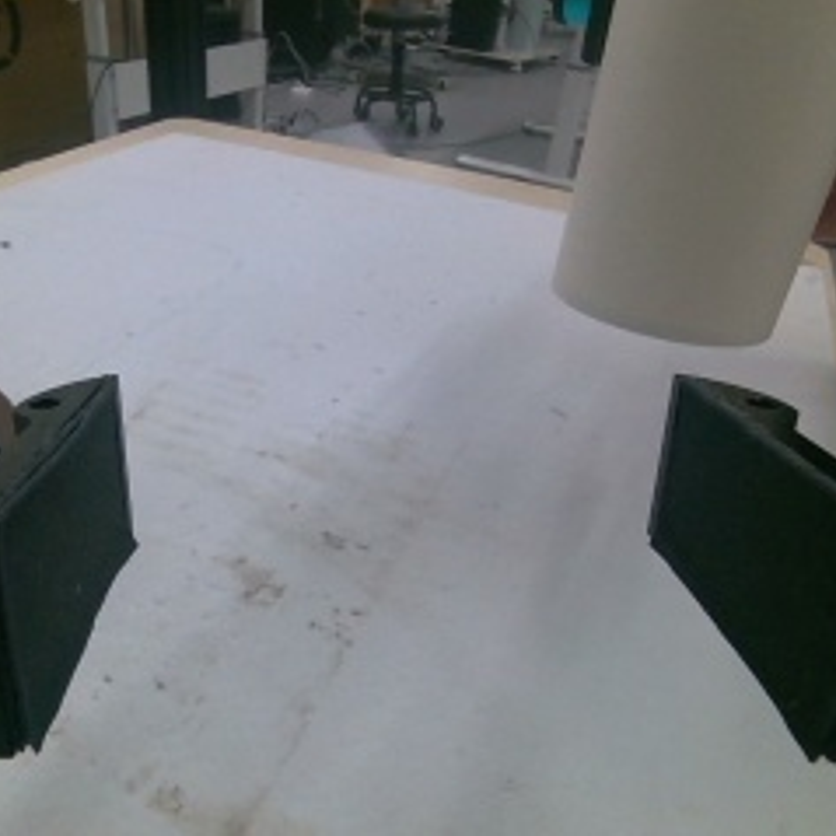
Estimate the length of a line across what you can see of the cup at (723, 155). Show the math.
Physical span ≈ 5.4 cm
Edge pixels: (590, 122), (830, 182)
Span in pixels = √((830 − 590)² + (182 − 122)²) = 247 px
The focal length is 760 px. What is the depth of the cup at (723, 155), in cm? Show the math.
Depth = focal length × physical span ÷ span in pixels = 760 × 5.4 ÷ 247 = 16.6 cm
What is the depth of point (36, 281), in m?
0.395
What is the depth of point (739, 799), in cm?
18.5
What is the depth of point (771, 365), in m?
0.369
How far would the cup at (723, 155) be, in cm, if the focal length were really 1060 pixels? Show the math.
Depth = focal length × physical span ÷ span in pixels = 1060 × 5.4 ÷ 247 = 23.2 cm
